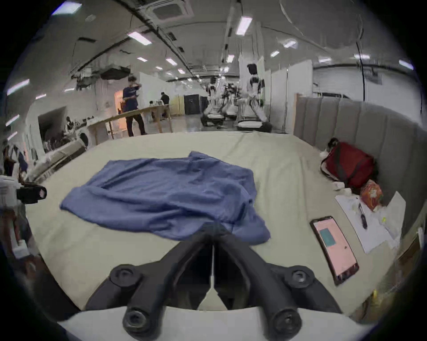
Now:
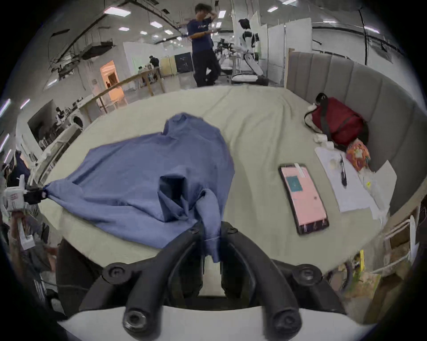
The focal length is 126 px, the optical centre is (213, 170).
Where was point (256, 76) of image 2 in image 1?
[260, 123]
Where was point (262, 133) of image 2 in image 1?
[287, 186]
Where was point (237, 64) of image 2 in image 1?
[242, 110]
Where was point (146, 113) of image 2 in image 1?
[156, 149]
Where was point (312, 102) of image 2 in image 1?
[324, 148]
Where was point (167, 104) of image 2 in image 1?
[180, 144]
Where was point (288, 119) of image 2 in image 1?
[306, 168]
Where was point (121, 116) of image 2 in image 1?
[129, 146]
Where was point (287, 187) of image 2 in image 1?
[321, 240]
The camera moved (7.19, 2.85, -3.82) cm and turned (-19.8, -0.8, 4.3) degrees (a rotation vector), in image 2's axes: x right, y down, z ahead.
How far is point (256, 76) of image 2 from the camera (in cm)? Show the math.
Match in image 1: (260, 123)
Lens distortion: too large to triangulate
Depth ≈ 179.3 cm
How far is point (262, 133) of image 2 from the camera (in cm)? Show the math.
Match in image 1: (287, 186)
Lens distortion: too large to triangulate
Depth ≈ 36.1 cm
